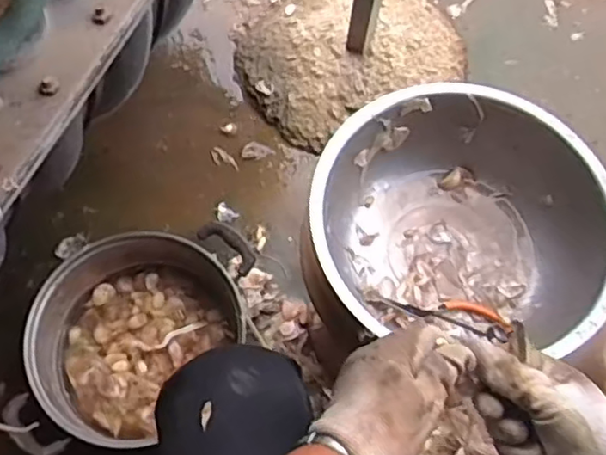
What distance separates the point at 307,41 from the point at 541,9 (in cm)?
47.6

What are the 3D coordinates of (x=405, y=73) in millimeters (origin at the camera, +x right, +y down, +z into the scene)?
(184, -277, 1142)

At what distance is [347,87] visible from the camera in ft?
3.642

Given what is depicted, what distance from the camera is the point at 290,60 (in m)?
1.145

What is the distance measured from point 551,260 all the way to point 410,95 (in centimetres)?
25.1

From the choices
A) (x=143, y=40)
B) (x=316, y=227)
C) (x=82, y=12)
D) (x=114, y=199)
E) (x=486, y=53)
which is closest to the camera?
(x=82, y=12)

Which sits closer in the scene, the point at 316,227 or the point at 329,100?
the point at 316,227

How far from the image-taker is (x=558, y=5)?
126.2cm

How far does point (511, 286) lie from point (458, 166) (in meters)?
0.156

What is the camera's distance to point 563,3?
1.268 m

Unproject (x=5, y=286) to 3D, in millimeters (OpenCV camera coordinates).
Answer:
(-475, 95, 975)

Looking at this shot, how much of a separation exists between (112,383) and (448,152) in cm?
54.5

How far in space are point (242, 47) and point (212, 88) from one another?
0.333 ft

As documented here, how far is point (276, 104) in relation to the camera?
1121mm

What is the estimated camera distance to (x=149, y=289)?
90.7cm

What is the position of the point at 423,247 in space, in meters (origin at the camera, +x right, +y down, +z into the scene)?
(0.140, 0.023, 0.735)

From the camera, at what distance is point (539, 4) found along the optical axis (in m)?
1.254

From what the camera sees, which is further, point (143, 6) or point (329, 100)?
point (329, 100)

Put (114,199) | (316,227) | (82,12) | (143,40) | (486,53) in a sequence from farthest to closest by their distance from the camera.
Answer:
(486,53)
(114,199)
(143,40)
(316,227)
(82,12)

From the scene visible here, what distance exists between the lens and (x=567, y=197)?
722 millimetres

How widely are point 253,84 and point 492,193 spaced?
53.6 centimetres

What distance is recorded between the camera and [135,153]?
108.5cm

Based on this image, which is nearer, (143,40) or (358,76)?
(143,40)
